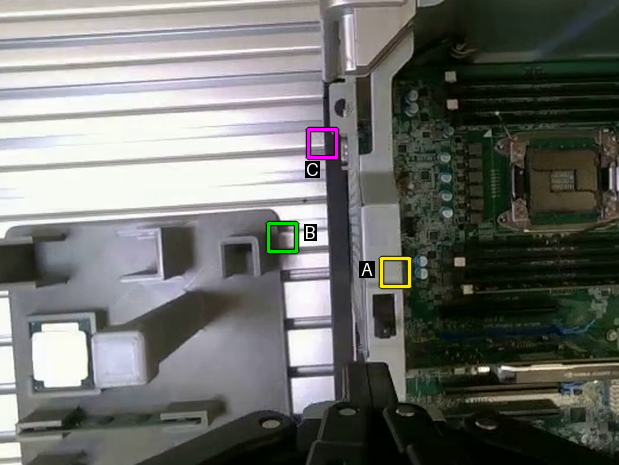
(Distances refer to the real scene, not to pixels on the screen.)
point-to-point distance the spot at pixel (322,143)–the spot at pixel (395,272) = 0.193 meters
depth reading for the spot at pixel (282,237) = 0.378 meters
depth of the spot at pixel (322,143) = 0.374 meters
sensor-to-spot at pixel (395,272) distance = 0.205 meters
